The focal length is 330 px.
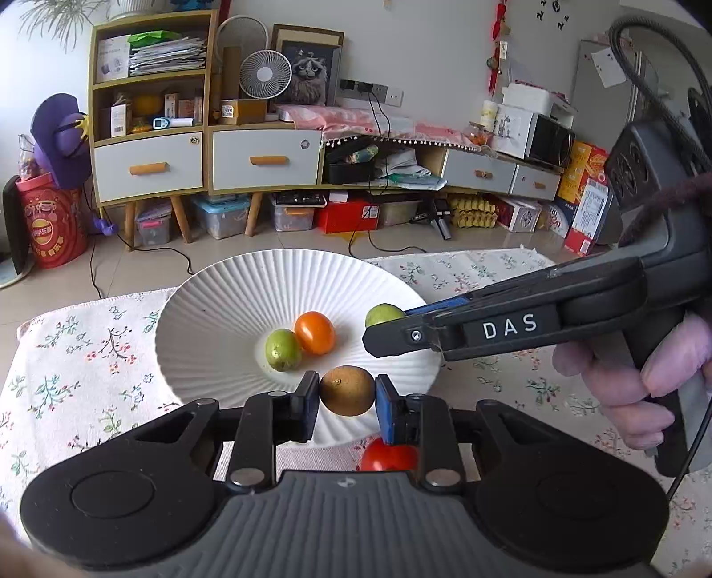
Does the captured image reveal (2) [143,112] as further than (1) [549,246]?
No

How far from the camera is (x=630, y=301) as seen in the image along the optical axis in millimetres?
75

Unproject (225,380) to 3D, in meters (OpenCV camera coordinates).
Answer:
(-0.080, 0.051, 0.206)

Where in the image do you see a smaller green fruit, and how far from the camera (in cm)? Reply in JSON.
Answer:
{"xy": [283, 349], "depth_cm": 22.8}

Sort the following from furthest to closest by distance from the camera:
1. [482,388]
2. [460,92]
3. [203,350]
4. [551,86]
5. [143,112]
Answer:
1. [551,86]
2. [460,92]
3. [143,112]
4. [482,388]
5. [203,350]

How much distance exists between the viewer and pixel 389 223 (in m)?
1.352

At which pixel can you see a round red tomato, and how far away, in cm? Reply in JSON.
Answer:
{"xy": [388, 457], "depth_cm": 16.8}

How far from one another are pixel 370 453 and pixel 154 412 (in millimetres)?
149

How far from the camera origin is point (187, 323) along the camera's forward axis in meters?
0.227

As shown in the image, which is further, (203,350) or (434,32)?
(434,32)

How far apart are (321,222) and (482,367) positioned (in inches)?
41.24

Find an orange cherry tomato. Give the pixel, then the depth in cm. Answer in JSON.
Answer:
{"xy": [315, 333], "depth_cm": 24.5}

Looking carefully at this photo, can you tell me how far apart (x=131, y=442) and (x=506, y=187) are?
5.675ft

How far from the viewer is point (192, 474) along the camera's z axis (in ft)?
0.185

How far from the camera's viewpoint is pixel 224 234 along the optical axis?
1.102m

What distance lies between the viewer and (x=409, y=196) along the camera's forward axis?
1.294m

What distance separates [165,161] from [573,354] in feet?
3.492

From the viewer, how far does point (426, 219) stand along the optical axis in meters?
1.394

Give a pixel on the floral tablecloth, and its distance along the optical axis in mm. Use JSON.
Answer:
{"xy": [80, 356], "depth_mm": 218}

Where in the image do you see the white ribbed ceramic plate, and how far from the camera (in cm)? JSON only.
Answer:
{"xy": [214, 311], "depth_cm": 25.3}

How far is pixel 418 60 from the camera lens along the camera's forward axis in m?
1.172

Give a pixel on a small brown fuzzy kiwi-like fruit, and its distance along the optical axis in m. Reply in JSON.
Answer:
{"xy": [347, 391], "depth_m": 0.139}

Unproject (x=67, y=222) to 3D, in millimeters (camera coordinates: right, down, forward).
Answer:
(-963, -282, 819)
